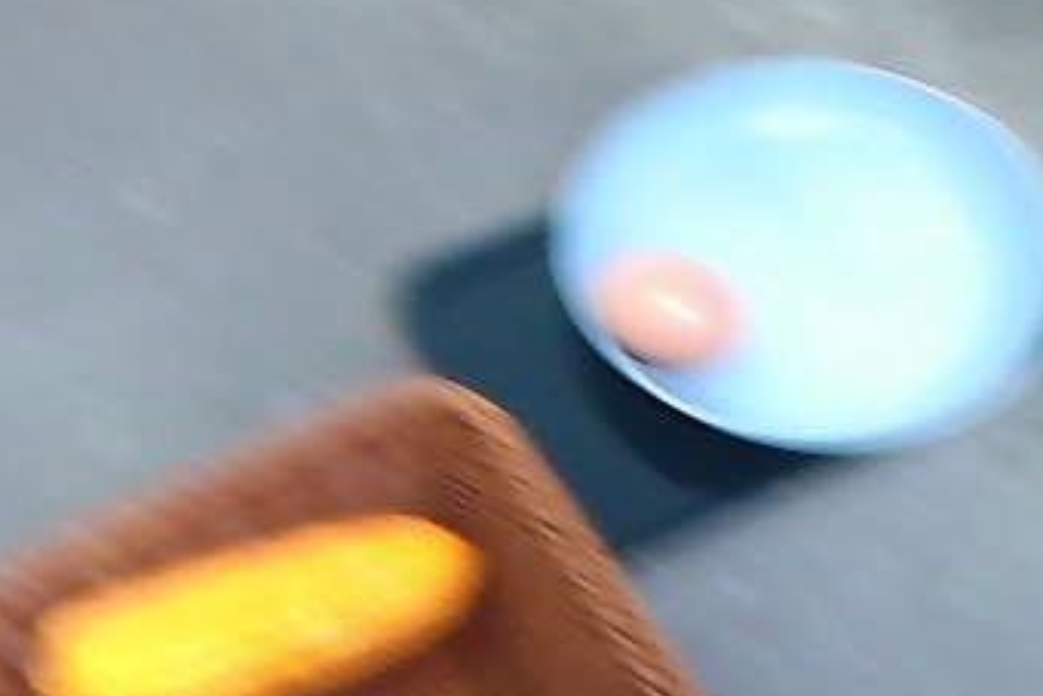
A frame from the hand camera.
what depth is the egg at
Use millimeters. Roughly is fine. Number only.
544
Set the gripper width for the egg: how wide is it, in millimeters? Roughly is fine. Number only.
57
